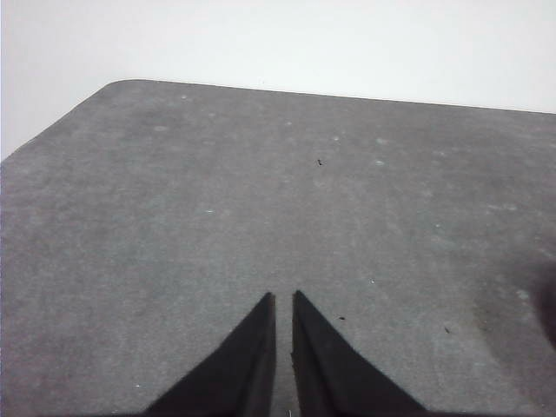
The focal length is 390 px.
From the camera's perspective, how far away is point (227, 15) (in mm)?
638

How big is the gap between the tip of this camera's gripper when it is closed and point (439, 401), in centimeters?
15.9

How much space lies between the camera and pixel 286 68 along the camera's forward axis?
68.5 centimetres

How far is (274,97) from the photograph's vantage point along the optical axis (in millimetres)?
681

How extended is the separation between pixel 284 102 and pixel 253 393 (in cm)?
61.8

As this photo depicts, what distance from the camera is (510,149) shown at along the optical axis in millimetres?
564

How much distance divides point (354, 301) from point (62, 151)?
0.368 metres

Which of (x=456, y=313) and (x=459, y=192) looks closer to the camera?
(x=456, y=313)

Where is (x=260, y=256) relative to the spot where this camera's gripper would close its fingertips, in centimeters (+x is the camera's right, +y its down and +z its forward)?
(-2.1, 1.0, 20.0)

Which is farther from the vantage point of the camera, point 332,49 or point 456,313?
point 332,49

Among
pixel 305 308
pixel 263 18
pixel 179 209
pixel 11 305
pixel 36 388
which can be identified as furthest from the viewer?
pixel 263 18

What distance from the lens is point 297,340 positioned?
105mm

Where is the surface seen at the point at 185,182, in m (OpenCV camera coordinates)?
(-0.104, -0.027, 0.413)

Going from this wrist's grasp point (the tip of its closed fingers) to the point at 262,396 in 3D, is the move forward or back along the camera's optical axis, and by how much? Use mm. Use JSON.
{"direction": "back", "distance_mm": 27}

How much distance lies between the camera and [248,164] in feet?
1.507

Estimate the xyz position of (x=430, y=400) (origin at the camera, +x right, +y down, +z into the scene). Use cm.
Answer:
(8.4, 11.0, 22.8)

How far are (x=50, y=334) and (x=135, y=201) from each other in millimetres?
155

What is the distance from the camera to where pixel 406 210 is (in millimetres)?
403

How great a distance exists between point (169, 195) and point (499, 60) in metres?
0.612

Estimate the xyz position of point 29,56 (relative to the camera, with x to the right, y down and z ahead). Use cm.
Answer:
(-43.1, -25.7, 66.7)

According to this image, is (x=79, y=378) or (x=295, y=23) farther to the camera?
(x=295, y=23)

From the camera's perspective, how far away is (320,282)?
0.993ft

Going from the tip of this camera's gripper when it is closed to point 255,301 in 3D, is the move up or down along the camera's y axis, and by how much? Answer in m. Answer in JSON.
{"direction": "down", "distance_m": 0.037}

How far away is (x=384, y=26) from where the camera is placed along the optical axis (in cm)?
64.8

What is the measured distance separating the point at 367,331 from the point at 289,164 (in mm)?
248

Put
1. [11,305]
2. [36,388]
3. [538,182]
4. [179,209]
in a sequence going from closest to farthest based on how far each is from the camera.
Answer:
[36,388] < [11,305] < [179,209] < [538,182]

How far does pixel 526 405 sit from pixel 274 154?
1.161ft
